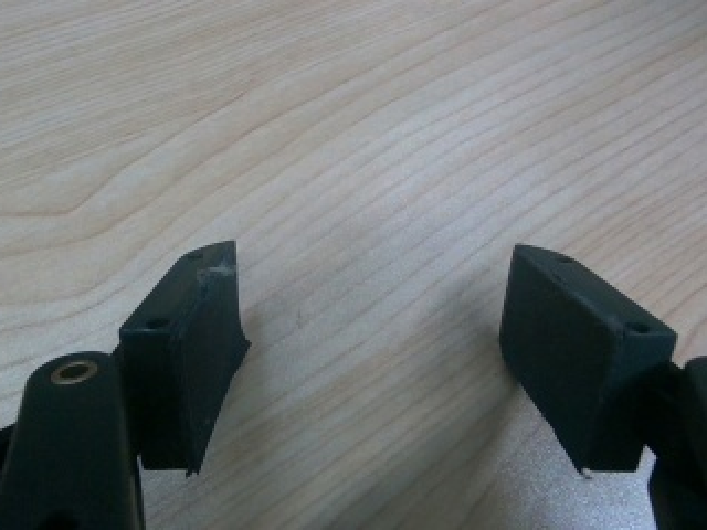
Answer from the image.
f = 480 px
- What's the distance from my viewpoint to point (332, 308)?
(A) 5.6 centimetres
(B) 2.8 centimetres
(C) 11.1 centimetres
(D) 22.4 centimetres
- (C)
- What's the distance from my viewpoint to point (454, 460)?
(A) 6.2 centimetres
(B) 9.7 centimetres
(C) 4.0 centimetres
- (B)
- What's the distance from my viewpoint to point (405, 500)?
(A) 6.5 centimetres
(B) 9.3 centimetres
(C) 4.6 centimetres
(D) 13.3 centimetres
- (B)
- What's the distance from my viewpoint to point (535, 321)?
(A) 8.1 centimetres
(B) 4.0 centimetres
- (A)
- What's the distance from my viewpoint to point (522, 126)?
(A) 14.1 centimetres
(B) 20.4 centimetres
- (A)
